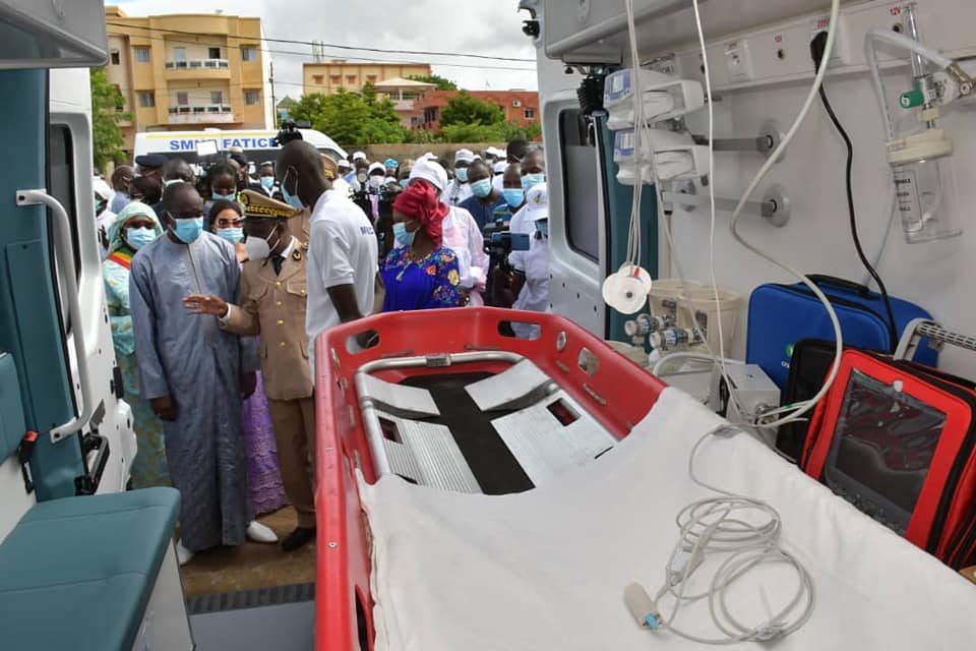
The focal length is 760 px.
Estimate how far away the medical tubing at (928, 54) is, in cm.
149.2
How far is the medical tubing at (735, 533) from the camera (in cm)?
121.2
